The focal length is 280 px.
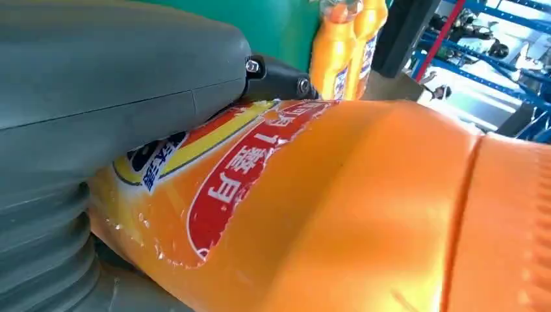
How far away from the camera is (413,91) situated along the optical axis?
0.838 meters

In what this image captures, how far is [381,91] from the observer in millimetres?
899

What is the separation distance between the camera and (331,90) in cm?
49.0

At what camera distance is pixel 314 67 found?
464mm

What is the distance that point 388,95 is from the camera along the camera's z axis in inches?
35.15
